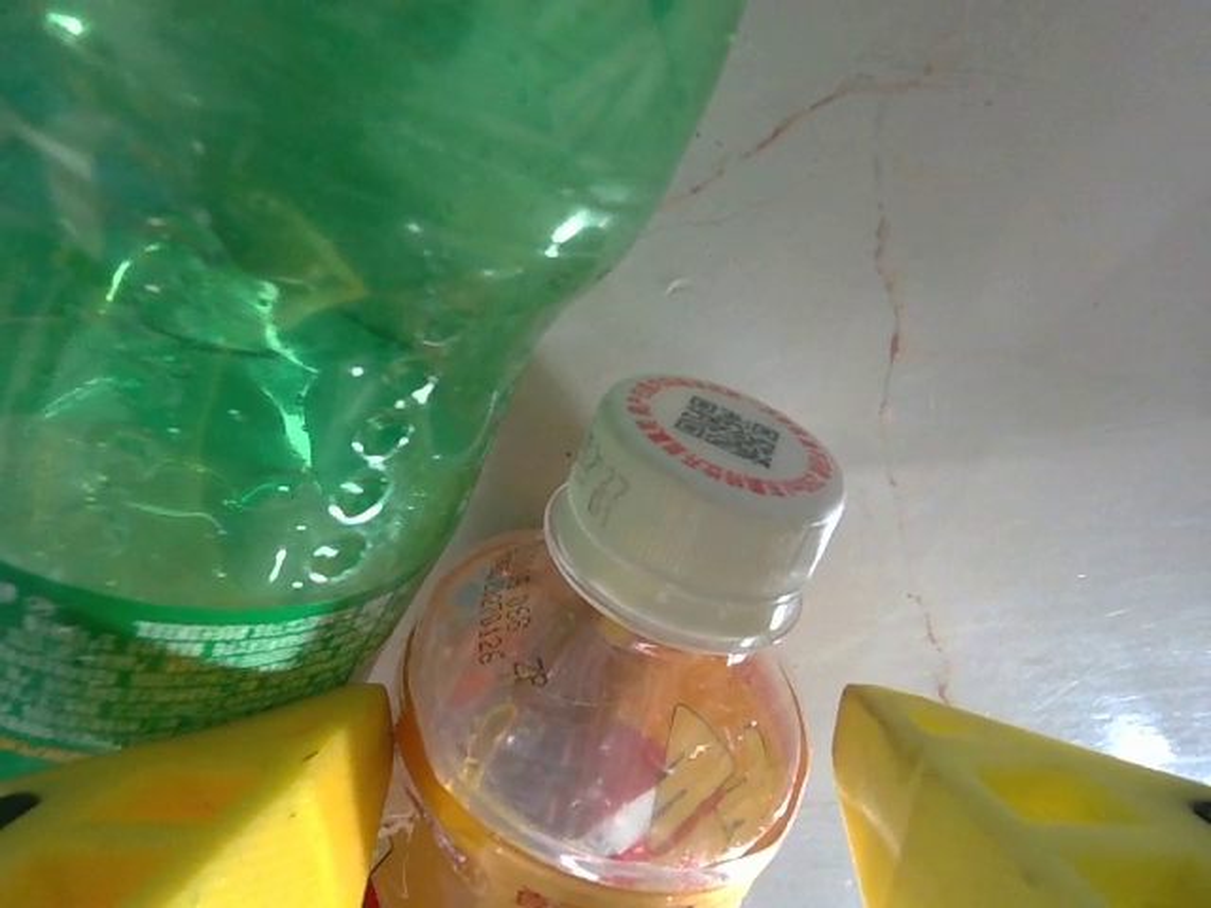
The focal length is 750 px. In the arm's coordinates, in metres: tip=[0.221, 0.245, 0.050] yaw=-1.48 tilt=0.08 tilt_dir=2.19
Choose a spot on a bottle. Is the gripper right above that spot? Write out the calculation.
Bottle: pixel (602, 738)
Going straight down, the gripper lands at: (612, 719)
Offset right in the picture ≈ 0.000 m
Offset up in the picture ≈ 0.006 m, ignoring height (the point only appears below the landing spot because of the viewpoint)
Picture right, in the arm's axes = (cos(yaw), sin(yaw)) = (cos(-1.48), sin(-1.48)) = (0.091, -0.996)
Picture up, in the arm's axes = (-sin(yaw), cos(yaw)) = (0.996, 0.091)
Move = offset right * picture right + offset up * picture up = 0.000 * (0.091, -0.996) + 0.006 * (0.996, 0.091) = (0.006, 0.001) m
New position = tip + move = (0.221, 0.245) + (0.006, 0.001) = (0.227, 0.246) m
Length of the move = sqrt(0.006^2 + 0.001^2) = 0.006 m
Lined up (within 0.02 m)? 0.006 < 0.02, so yes
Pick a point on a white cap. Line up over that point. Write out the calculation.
White cap: pixel (691, 521)
Going straight down, the gripper lands at: (612, 719)
Offset right in the picture ≈ 0.008 m
Offset up in the picture ≈ 0.031 m
Picture right, in the arm's axes = (cos(yaw), sin(yaw)) = (cos(-1.48), sin(-1.48)) = (0.091, -0.996)
Picture up, in the arm's axes = (-sin(yaw), cos(yaw)) = (0.996, 0.091)
Move = offset right * picture right + offset up * picture up = 0.008 * (0.091, -0.996) + 0.031 * (0.996, 0.091) = (0.032, -0.005) m
New position = tip + move = (0.221, 0.245) + (0.032, -0.005) = (0.253, 0.240) m
Length of the move = sqrt(0.032^2 + (-0.005)^2) = 0.032 m
Lined up already (within 0.02 m)? 0.032 >= 0.02, so no
